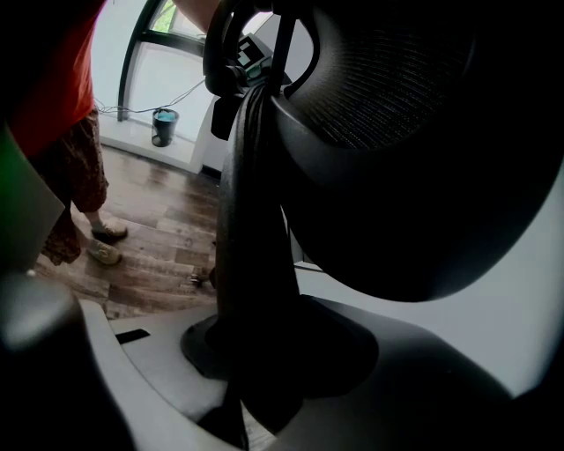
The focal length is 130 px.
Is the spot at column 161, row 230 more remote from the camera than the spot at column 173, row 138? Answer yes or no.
No.

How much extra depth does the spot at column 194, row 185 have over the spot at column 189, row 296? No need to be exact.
Roughly 36 cm.

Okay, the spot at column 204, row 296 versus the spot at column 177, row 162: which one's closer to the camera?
The spot at column 204, row 296.

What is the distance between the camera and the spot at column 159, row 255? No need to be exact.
Roughly 67 cm.

